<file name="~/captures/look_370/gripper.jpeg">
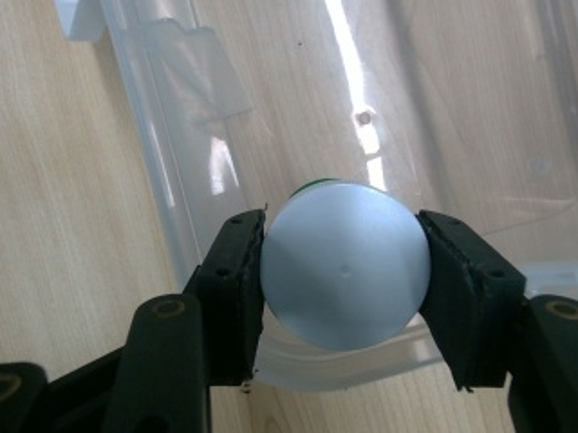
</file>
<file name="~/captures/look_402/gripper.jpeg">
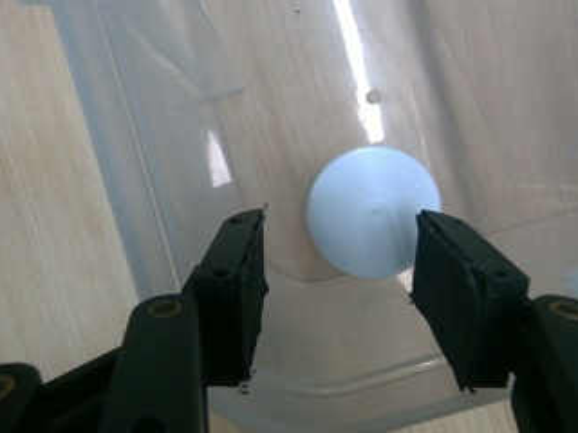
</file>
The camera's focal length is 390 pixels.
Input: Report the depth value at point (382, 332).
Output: Approximately 17.7 cm.
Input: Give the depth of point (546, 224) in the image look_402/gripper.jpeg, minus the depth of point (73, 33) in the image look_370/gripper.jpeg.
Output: 2.7 cm.
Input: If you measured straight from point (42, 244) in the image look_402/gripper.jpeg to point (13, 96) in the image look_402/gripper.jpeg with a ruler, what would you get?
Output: Approximately 6.7 cm.
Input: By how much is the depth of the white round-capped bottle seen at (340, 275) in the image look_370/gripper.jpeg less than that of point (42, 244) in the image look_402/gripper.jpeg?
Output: 9.5 cm.
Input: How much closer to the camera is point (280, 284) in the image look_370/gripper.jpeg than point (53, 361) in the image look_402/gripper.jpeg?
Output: 9.7 cm.
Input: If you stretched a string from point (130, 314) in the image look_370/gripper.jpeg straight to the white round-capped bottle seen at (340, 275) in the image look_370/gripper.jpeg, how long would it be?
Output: Approximately 15.5 cm.
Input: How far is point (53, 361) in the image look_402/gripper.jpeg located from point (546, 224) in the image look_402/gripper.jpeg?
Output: Approximately 23.4 cm.
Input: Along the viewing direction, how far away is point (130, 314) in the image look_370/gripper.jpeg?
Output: Approximately 20.5 cm.
